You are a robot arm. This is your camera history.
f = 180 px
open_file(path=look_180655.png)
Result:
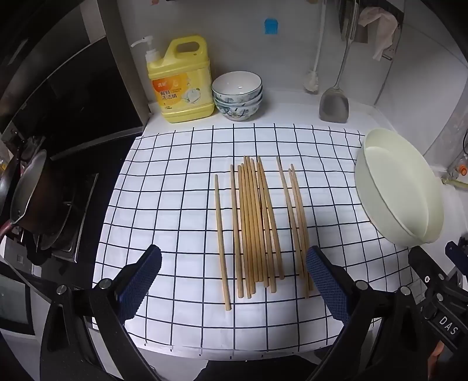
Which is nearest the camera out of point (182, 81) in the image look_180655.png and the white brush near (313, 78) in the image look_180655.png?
point (182, 81) in the image look_180655.png

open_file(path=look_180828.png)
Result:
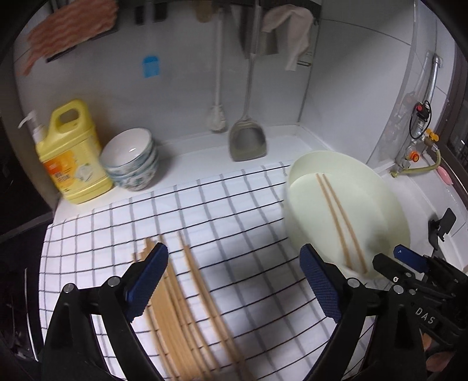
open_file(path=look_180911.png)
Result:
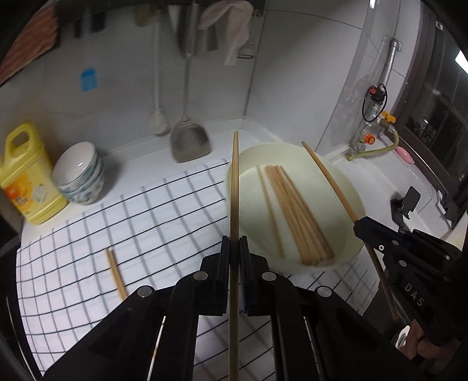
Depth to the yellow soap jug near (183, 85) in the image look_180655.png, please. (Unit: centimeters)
33.2

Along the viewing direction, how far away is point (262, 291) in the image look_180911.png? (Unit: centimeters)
7.2

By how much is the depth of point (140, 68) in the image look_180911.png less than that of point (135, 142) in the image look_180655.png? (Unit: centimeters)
13.4

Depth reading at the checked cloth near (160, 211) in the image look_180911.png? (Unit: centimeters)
31.4

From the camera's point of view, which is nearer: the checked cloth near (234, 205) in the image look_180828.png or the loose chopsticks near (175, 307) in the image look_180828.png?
loose chopsticks

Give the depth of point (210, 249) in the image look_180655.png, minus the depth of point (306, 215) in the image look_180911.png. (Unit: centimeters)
-6.4

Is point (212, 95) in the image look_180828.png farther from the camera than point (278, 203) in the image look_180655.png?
Yes.

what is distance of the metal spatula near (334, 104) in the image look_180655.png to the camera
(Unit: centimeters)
36.8

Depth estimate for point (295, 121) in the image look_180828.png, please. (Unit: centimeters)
51.9

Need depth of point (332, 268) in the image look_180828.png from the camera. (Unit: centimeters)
7.8

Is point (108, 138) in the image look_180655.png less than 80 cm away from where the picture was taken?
Yes.

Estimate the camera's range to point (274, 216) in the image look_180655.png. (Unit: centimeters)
29.6

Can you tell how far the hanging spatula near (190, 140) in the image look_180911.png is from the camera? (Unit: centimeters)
37.7

